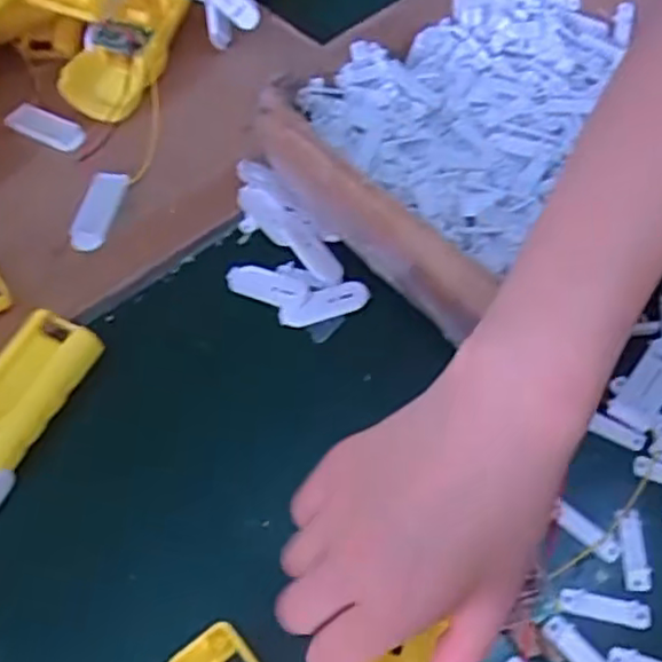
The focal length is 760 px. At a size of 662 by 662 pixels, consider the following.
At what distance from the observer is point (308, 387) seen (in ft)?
1.325

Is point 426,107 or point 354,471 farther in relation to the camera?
point 426,107

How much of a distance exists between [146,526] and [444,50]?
334 millimetres

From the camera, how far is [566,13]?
0.480 metres

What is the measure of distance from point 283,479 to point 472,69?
0.280 m

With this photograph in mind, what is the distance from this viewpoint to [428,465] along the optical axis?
262 millimetres

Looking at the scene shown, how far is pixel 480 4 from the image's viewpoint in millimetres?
474

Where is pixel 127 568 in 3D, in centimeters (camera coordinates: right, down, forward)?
(-9.5, 11.1, 35.4)

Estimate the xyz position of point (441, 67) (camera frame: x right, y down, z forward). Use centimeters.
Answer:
(6.9, -16.4, 47.2)

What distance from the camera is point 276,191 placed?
1.525ft

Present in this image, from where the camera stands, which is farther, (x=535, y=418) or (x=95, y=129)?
(x=95, y=129)

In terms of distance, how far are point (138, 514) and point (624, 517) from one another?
230 mm

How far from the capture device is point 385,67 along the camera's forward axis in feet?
1.462

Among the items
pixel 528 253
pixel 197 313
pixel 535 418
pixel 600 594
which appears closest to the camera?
pixel 535 418

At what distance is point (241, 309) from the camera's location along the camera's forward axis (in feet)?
1.406

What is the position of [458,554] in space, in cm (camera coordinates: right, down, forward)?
(4.4, 7.7, 26.0)

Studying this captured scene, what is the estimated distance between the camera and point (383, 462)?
10.70 inches

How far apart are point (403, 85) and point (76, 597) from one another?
325mm

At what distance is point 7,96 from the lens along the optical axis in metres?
0.525

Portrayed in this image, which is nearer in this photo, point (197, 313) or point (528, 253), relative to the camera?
point (528, 253)

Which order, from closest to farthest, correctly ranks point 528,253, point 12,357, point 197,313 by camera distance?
point 528,253 → point 12,357 → point 197,313

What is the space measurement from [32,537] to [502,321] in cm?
24.5

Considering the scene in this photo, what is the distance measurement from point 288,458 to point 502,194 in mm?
181
